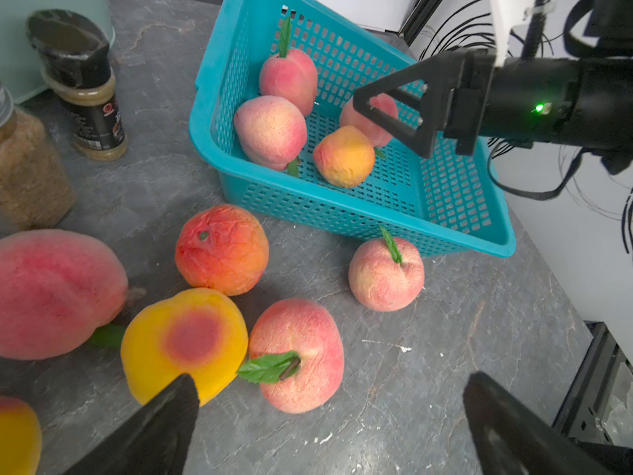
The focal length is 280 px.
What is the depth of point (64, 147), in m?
0.249
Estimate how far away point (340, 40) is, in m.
0.364
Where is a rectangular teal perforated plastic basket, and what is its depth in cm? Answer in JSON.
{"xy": [435, 199], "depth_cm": 42.3}
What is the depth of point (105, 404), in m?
0.195
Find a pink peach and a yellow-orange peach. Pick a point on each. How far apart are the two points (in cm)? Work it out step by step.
Pink peach: pixel (269, 122), depth: about 27.5 cm
Yellow-orange peach: pixel (345, 151), depth: about 31.5 cm
Difference across the image: about 7.8 cm
Depth difference = 31.5 - 27.5 = 4.0 cm
Distance = sqrt(difference across the image^2 + depth difference^2) = sqrt(7.8^2 + 4.0^2) = 8.8 cm
